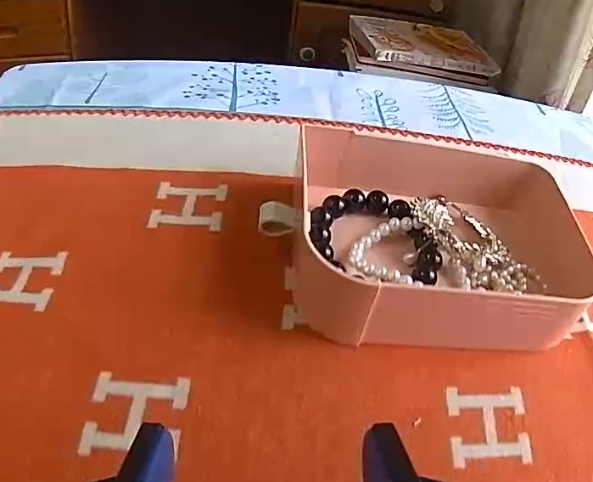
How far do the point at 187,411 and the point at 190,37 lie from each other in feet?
3.781

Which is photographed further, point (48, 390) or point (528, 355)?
point (528, 355)

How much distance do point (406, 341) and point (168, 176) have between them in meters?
0.195

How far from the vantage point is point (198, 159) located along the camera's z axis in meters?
0.369

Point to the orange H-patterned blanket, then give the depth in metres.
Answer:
[29,355], 0.238 metres

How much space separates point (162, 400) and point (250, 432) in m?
0.044

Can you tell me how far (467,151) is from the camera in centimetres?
33.5

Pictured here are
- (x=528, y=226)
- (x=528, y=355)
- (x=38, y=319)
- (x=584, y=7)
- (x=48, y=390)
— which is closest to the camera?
(x=48, y=390)

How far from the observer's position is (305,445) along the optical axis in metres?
0.224

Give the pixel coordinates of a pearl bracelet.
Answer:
(372, 249)

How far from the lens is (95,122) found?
39.2cm

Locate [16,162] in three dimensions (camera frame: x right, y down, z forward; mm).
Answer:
(-208, -63, 349)

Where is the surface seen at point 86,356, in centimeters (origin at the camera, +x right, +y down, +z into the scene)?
(-10.5, 5.7, 24.2)

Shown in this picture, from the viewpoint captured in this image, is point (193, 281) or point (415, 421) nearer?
point (415, 421)

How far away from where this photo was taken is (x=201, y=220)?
323 mm

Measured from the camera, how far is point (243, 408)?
0.767 feet

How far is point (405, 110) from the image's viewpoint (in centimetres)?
46.4

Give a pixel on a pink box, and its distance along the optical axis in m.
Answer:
[452,321], 0.255 m

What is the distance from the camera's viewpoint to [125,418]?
22.2 cm

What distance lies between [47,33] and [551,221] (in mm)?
1130

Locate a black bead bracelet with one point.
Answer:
[325,223]
